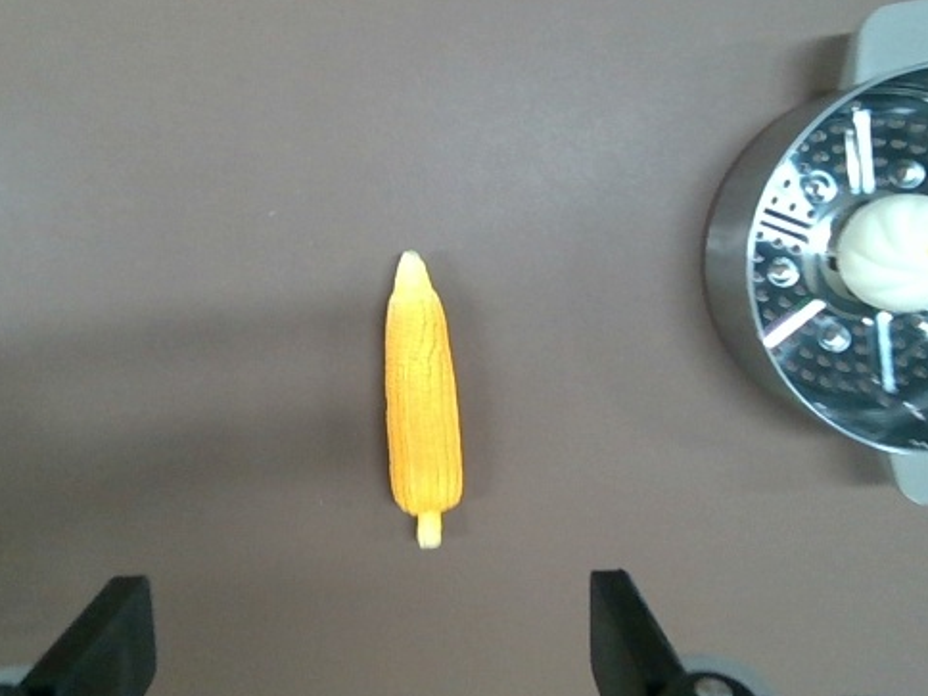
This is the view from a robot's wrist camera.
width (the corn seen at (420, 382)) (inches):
1.8
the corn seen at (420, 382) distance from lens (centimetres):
49.1
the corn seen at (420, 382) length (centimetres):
20.5
